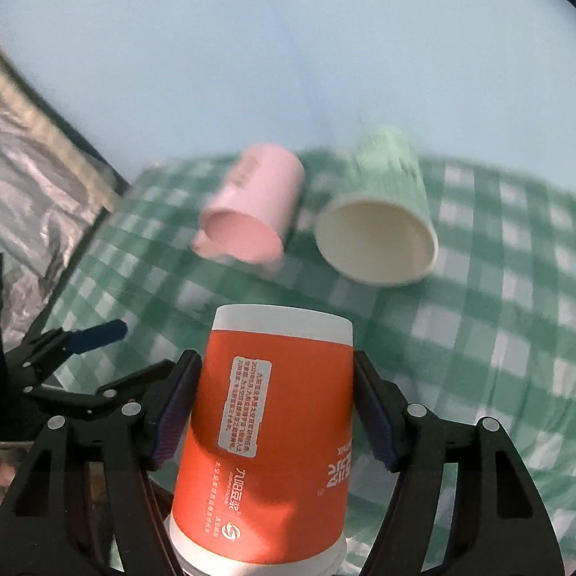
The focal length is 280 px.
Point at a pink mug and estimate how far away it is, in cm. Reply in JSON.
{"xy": [245, 192], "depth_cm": 20.1}
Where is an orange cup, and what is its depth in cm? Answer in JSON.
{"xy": [260, 496], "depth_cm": 6.9}
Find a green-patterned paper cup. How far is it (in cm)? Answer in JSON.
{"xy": [376, 235], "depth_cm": 19.6}
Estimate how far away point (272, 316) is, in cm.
8.8
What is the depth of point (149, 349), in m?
0.25
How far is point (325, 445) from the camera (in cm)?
8.0
